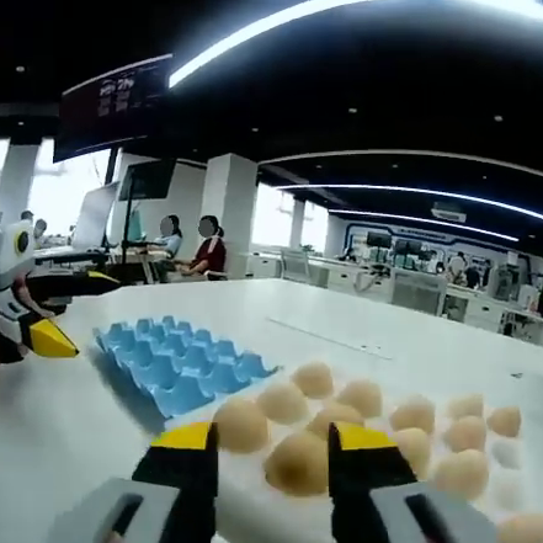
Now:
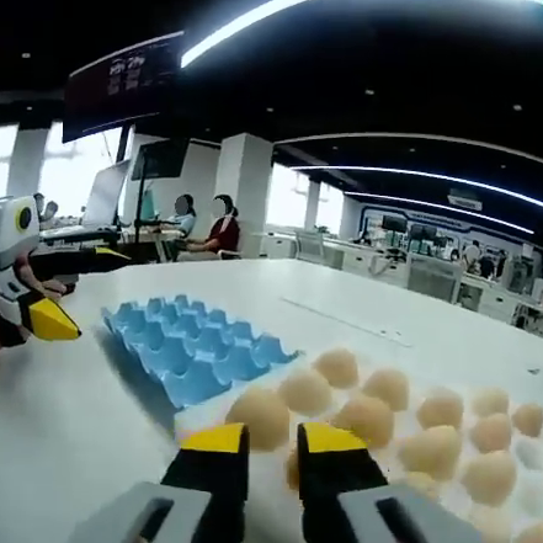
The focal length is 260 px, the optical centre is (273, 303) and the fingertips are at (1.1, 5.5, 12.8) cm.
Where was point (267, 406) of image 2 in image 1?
[245, 415]
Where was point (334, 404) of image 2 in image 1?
[308, 413]
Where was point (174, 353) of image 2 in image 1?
[162, 370]
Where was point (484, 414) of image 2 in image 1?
[457, 418]
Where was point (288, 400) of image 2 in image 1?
[266, 410]
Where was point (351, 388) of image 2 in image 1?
[325, 398]
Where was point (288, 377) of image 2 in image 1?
[266, 389]
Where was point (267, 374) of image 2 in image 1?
[248, 388]
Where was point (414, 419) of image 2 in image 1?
[387, 424]
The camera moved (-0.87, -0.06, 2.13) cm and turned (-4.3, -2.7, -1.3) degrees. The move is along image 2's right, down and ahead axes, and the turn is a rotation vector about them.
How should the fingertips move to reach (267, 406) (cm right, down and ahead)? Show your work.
Same point in image 1: (245, 415)
Lens distortion: too large to triangulate
Depth ≈ 14.9 cm
Right of the camera ≈ -0.4 cm
Down from the camera ≈ 6.2 cm
Offset = (right, down, depth) - fingertips = (-0.4, 6.2, 14.9) - (1.1, 5.5, 12.8) = (-1.5, 0.7, 2.1) cm
Between the fingers? no
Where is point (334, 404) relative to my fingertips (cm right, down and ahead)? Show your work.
Same point in image 1: (308, 413)
Lens distortion: small
With the camera's turn undone = (308, 413) rotated by (4.3, 2.7, 1.3) degrees = (317, 392)
Parallax in x = 317 - 334 = -17 px
Pixels from centre = 317 - 273 = 44 px
Depth = (focal length × move right - pixels from centre × move ahead) / parallax = (260 × (-0.87) - 44 × 2.13) / (-17) = (-226.2 - 93.72) / (-17) = -319.92 / (-17) = 18.8 cm
Right of the camera ≈ 4.7 cm
Down from the camera ≈ 7.8 cm
Offset = (right, down, depth) - fingertips = (4.7, 7.8, 18.8) - (1.1, 5.5, 12.8) = (3.6, 2.3, 6.0) cm
Between the fingers? no
